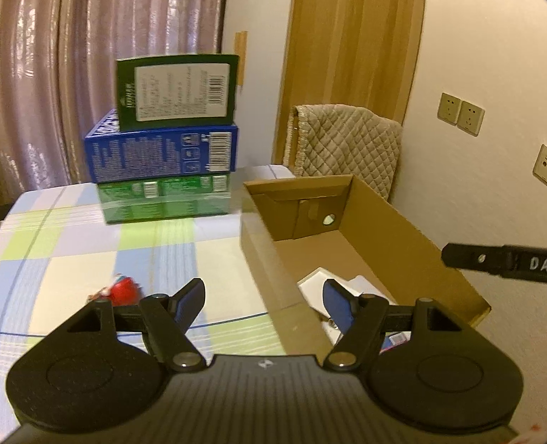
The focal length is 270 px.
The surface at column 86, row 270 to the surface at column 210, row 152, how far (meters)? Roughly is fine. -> 0.31 m.
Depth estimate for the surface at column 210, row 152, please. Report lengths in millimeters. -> 452 mm.
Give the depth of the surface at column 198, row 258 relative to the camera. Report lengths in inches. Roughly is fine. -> 17 in.
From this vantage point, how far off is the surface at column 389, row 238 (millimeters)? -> 407 mm.
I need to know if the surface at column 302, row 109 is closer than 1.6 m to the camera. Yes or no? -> Yes.
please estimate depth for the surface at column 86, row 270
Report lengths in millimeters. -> 368 mm.
